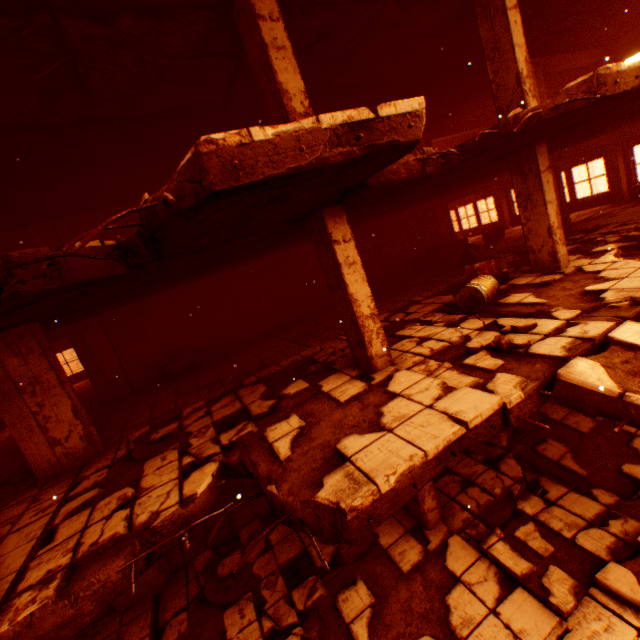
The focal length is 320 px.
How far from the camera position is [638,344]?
142 inches

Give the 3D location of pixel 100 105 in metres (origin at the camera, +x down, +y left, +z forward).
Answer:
(-3.66, 3.74, 5.46)

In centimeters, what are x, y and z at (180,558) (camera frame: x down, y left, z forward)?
(519, 303, 696)

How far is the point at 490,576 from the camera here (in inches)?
182

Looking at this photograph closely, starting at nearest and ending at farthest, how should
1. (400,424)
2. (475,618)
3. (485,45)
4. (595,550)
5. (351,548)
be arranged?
1. (400,424)
2. (475,618)
3. (595,550)
4. (351,548)
5. (485,45)

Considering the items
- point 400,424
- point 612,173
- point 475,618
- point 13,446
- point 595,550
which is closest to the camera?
point 400,424

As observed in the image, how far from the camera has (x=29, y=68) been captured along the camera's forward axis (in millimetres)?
4297

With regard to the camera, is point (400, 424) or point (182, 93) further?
point (182, 93)

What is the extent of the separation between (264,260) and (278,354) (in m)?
4.87

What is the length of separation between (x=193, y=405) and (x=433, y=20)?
9320mm

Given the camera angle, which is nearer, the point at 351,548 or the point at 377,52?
the point at 351,548

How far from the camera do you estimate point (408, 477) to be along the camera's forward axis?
2922mm

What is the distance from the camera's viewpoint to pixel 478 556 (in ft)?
16.2

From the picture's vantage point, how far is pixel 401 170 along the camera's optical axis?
424 centimetres

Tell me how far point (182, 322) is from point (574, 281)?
35.5ft

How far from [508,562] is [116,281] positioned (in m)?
6.93

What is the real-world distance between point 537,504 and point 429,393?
3731 mm

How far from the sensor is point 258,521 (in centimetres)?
730

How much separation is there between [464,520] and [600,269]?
17.4 feet

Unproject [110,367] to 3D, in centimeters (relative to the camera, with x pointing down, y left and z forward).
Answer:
(152, 670, 1023)

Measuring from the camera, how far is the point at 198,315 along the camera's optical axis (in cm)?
1124

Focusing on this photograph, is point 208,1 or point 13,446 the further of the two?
point 13,446

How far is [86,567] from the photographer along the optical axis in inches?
127
